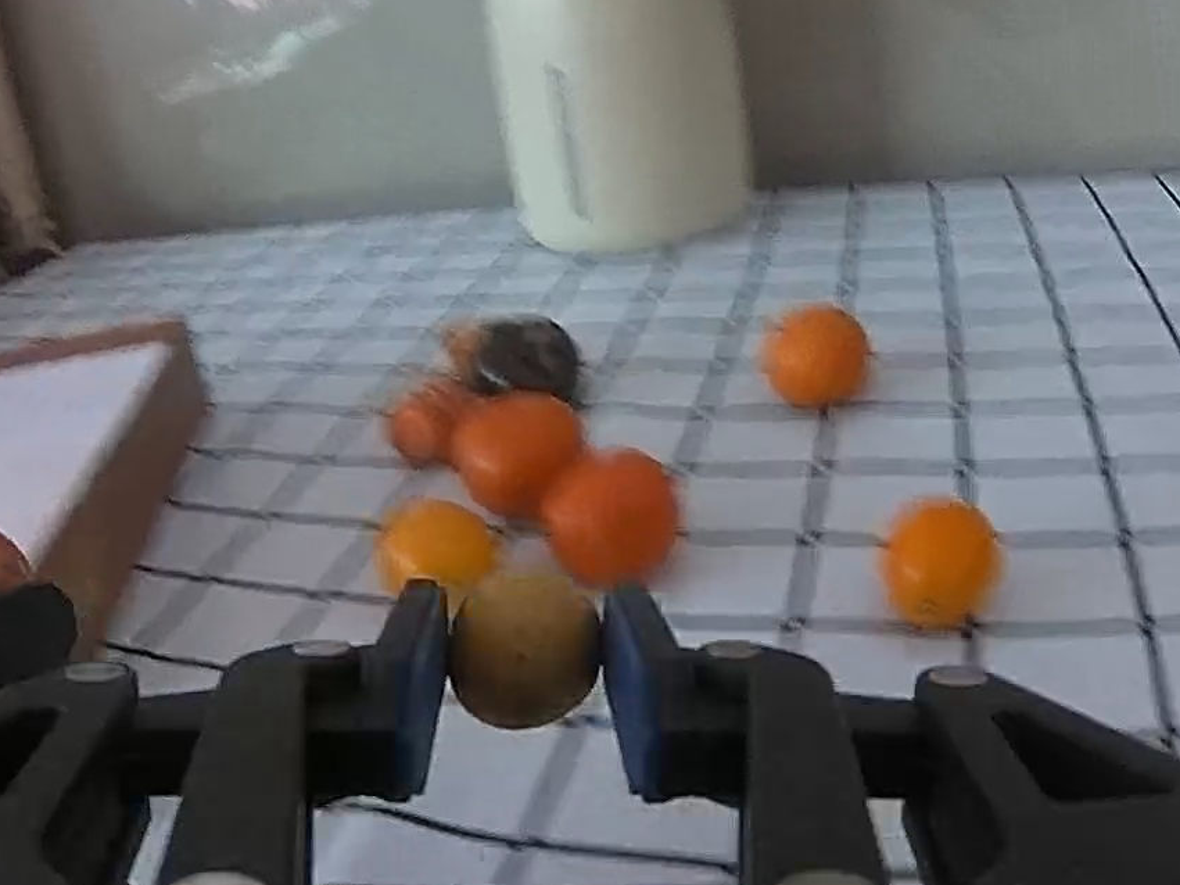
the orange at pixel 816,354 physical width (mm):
38
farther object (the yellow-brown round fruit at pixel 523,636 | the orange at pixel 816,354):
orange
